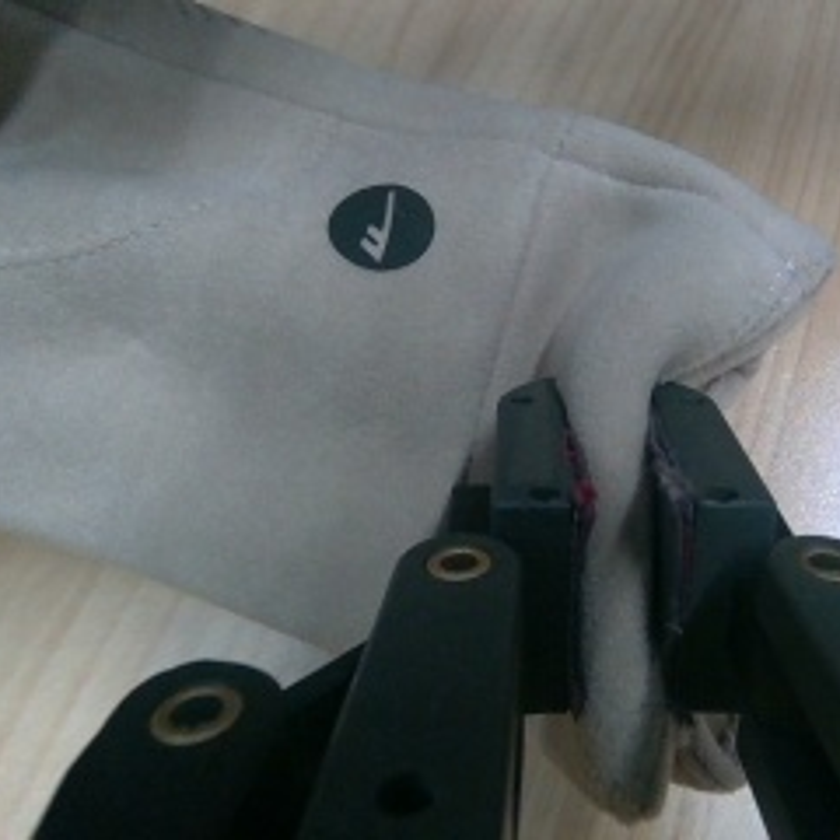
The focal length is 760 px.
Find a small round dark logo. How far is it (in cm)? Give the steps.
Location: (383, 225)
Opposite edges: (330, 229), (432, 229)
Size in pixels = 432 - 330 = 102 px
True size: about 1.9 cm
Depth = focal length * true size / size in pixels = 760 * 1.9 / 102 = 14.2 cm
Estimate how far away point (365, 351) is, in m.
0.13
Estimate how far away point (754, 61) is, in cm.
18.2
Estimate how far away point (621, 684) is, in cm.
8.6
